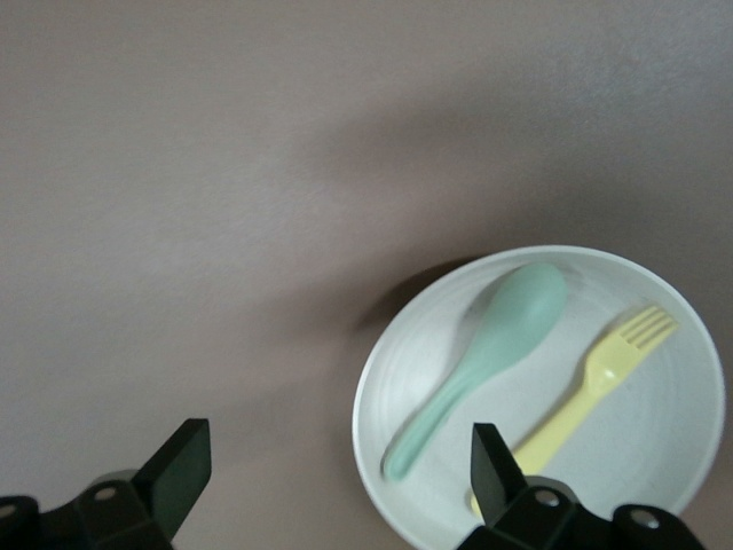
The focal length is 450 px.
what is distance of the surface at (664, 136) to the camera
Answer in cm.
About 23.1 cm
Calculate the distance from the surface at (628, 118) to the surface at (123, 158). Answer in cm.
About 26.5 cm
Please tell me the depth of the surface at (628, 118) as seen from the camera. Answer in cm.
About 22.9 cm
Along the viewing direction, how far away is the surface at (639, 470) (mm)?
About 265 mm
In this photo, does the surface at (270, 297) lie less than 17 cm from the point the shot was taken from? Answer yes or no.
No
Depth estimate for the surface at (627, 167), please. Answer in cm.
About 23.5 cm
